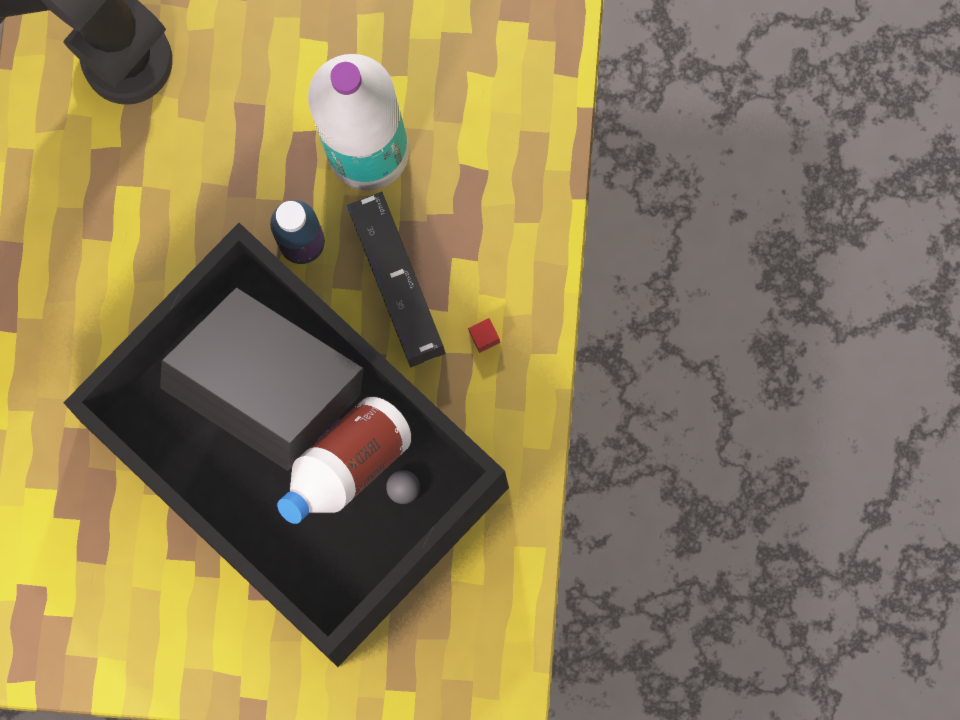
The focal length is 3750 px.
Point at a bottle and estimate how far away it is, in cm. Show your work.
Pixel: (359, 121)
Edge pixels: (318, 133), (399, 111)
Apparent size = √((399 - 318)² + (133 - 111)²) = 84 px
Real size ≈ 8.5 cm
Distance = focal length · real size / apparent size = 3750 · 8.5 / 84 = 379.5 cm
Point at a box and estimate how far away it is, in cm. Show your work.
Pixel: (261, 378)
Edge pixels: (191, 332), (331, 423)
Apparent size = √((331 - 191)² + (423 - 332)²) = 167 px
Real size ≈ 17.2 cm
Distance = focal length · real size / apparent size = 3750 · 17.2 / 167 = 386.2 cm
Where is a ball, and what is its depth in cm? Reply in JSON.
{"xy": [403, 487], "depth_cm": 391.1}
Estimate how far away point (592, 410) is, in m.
4.738
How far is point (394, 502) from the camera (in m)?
3.944
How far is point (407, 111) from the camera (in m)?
4.023
